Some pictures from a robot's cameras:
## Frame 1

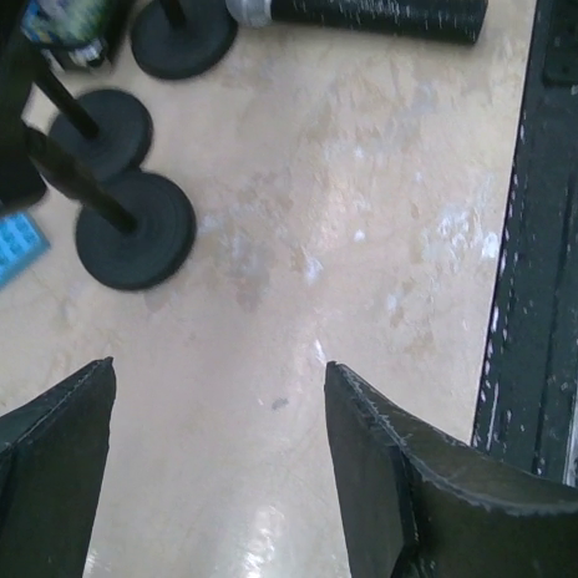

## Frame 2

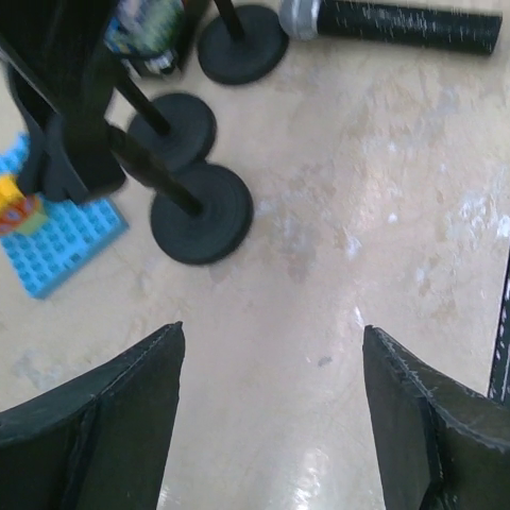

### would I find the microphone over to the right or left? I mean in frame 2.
right

